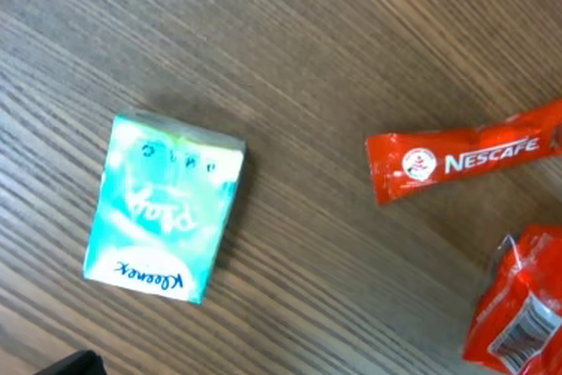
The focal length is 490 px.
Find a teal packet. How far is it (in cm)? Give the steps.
Pixel: (175, 162)
Endpoints: (100, 191), (225, 221)
Span in the image = √((225 - 100)² + (221 - 191)²) = 129 px
Physical span ≈ 5.0 cm
Depth = focal length · physical span / span in the image = 490 · 5.0 / 129 = 19.0 cm
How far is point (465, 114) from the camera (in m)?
0.23
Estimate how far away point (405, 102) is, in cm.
22.4
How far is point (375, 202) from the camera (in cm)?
23.9
